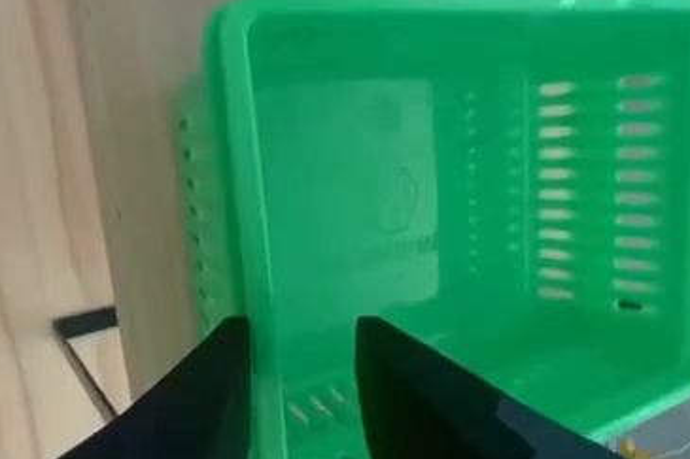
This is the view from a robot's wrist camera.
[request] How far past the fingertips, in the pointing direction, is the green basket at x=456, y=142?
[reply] 0.105 m
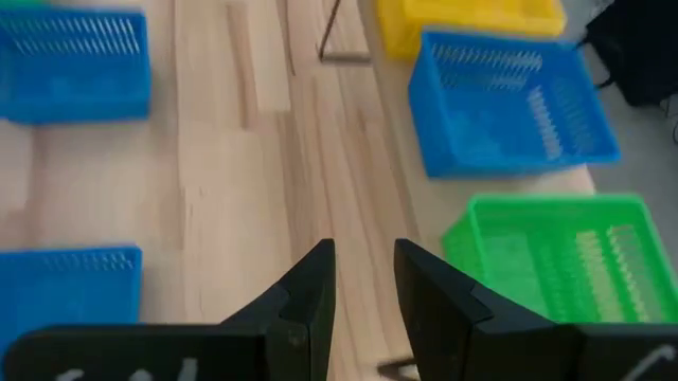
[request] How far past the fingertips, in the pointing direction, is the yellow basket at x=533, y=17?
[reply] 0.248 m
